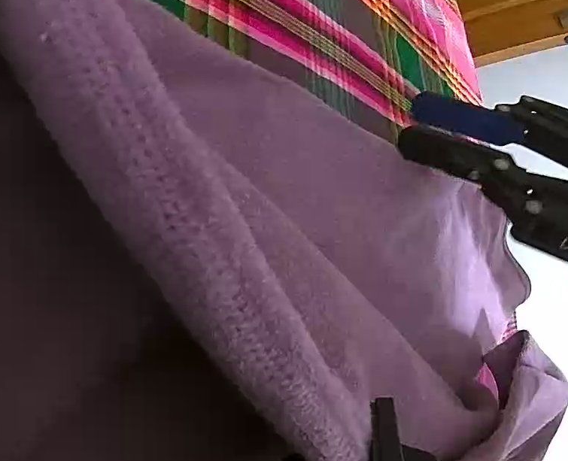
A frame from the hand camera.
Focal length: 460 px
Checking: how far is the spot at x=205, y=413 from my camera right now, in meters?
Answer: 0.110 m.
Checking: how far is the spot at x=171, y=79 from my camera right now, in meters?
Answer: 0.118 m.
Checking: how far is the spot at x=156, y=218 from my camera right now, in meters?
Answer: 0.079 m.
Checking: how far is the spot at x=89, y=140 from my camera right now, in meters?
Answer: 0.076 m.
